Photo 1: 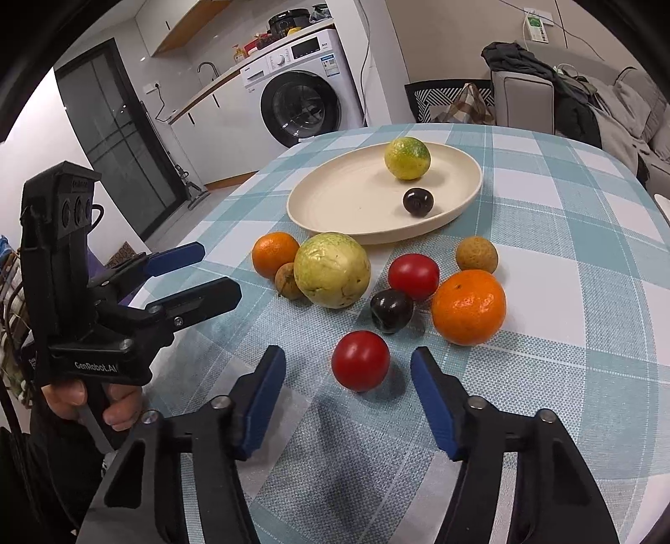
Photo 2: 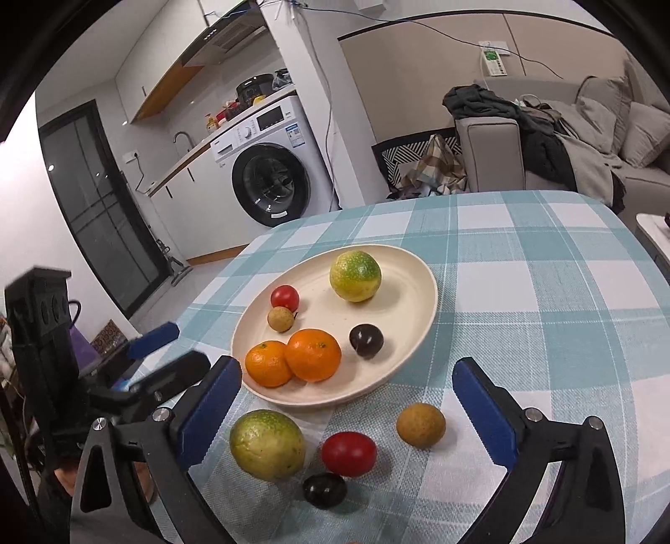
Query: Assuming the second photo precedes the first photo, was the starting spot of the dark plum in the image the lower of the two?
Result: yes
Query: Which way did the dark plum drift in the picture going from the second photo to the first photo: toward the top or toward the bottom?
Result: toward the top
